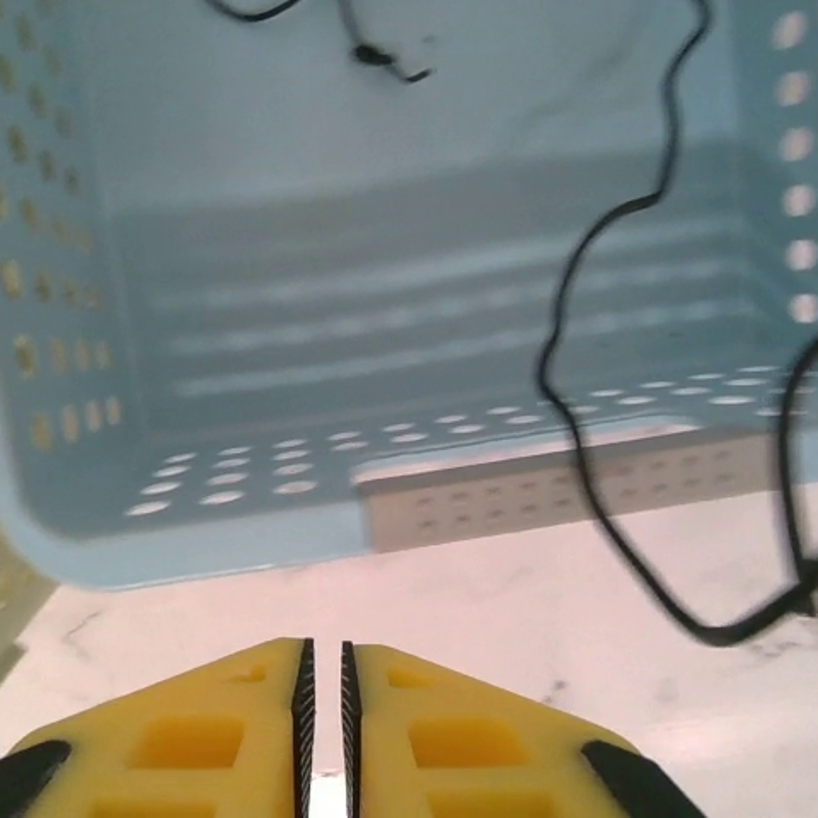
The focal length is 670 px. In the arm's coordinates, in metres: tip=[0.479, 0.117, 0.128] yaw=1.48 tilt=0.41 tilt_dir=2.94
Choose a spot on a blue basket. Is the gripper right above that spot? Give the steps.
Blue basket: at (343, 290)
Spot straight below the gripper: (312, 511)
Offset right in the picture ~ 0.009 m
Offset up in the picture ~ 0.066 m
Picture right, in the arm's axes = (cos(yaw), sin(yaw)) = (cos(1.48), sin(1.48)) = (0.091, 0.996)
Picture up, in the arm's axes = (-sin(yaw), cos(yaw)) = (-0.996, 0.091)
Move = offset right * picture right + offset up * picture up = 0.009 * (0.091, 0.996) + 0.066 * (-0.996, 0.091) = (-0.065, 0.015) m
Target = tip + move = (0.479, 0.117) + (-0.065, 0.015) = (0.414, 0.132) m
Length of the move = sqrt((-0.065)**2 + 0.015**2) = 0.067 m
Lined up (within 0.02 m)? 0.067 >= 0.02, so no
